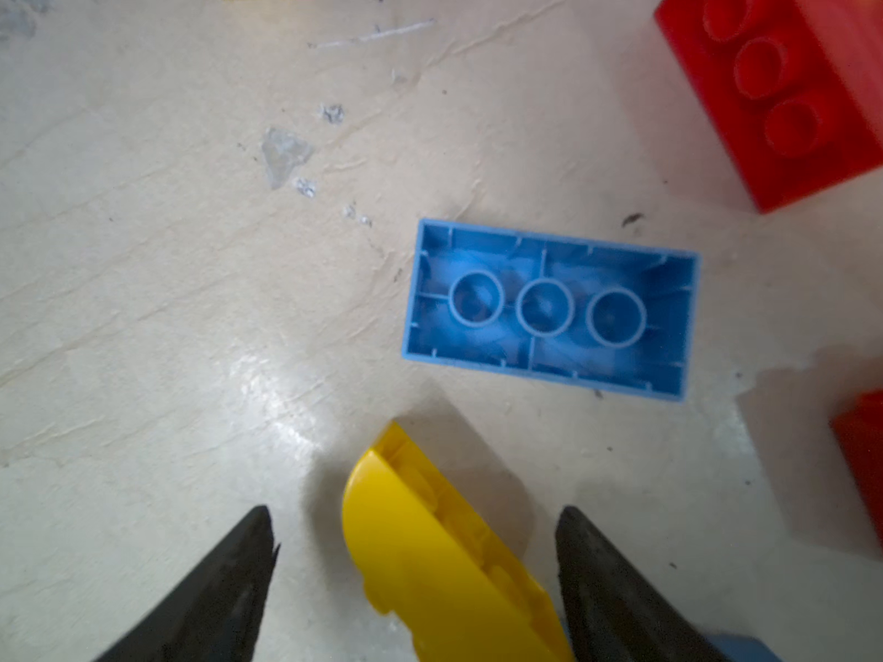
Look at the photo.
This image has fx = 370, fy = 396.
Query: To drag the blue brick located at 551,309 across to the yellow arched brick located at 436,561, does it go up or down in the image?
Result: Down.
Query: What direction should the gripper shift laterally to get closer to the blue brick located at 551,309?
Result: Right.
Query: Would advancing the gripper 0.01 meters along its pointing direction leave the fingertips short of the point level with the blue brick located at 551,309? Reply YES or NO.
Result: YES.
